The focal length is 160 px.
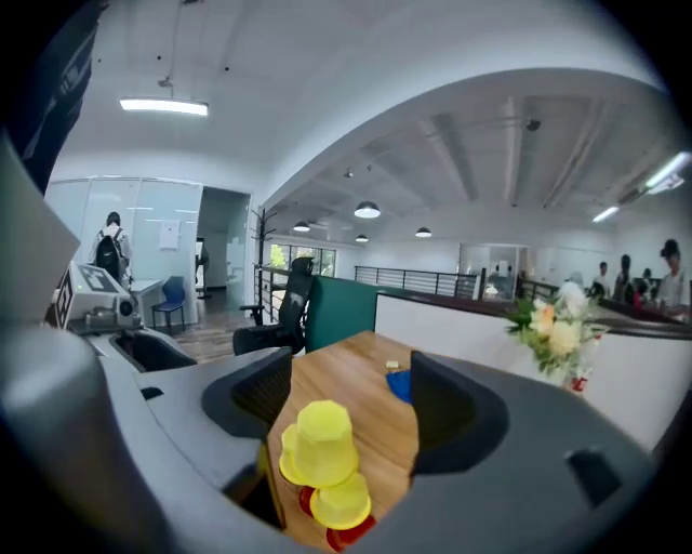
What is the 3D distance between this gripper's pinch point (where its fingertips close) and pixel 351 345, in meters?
0.632

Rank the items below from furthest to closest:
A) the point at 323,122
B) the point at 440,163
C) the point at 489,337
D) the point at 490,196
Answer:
the point at 490,196 → the point at 440,163 → the point at 323,122 → the point at 489,337

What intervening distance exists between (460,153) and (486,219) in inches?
100.76

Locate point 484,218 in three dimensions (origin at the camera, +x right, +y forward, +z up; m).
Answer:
(4.086, 3.940, 1.683)

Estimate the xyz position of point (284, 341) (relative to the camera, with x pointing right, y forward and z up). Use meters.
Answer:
(-0.514, 1.199, -0.540)

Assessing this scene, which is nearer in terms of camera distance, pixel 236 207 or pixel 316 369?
pixel 316 369

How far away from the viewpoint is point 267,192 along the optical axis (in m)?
2.440

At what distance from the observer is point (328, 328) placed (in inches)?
45.06

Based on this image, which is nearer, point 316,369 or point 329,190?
point 316,369

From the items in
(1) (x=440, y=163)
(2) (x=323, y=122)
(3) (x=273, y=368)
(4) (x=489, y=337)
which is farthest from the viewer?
(1) (x=440, y=163)

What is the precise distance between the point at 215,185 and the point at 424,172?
14.039 ft

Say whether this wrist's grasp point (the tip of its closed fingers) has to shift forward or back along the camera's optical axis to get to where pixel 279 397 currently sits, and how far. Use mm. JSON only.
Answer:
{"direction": "back", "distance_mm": 38}

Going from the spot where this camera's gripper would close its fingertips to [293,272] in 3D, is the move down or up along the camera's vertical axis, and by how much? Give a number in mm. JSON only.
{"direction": "up", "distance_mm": 69}

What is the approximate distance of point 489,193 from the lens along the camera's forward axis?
3405 millimetres

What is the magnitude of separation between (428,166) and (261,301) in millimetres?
4134

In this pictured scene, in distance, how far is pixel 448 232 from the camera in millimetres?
4724

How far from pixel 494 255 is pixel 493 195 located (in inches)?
71.06

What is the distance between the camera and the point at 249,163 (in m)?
2.371

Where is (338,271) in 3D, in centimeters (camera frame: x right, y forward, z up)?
(-35.3, 556.7, 9.7)

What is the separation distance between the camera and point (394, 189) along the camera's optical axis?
422.2 centimetres

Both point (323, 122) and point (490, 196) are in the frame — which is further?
point (490, 196)

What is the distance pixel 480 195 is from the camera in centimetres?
361.9

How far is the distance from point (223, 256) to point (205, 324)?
2649 millimetres

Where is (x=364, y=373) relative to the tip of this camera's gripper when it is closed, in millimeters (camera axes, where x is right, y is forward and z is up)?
(59, 388, -282)

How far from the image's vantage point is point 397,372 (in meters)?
0.487

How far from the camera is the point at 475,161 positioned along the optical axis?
249.8 centimetres

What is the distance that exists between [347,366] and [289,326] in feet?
2.913
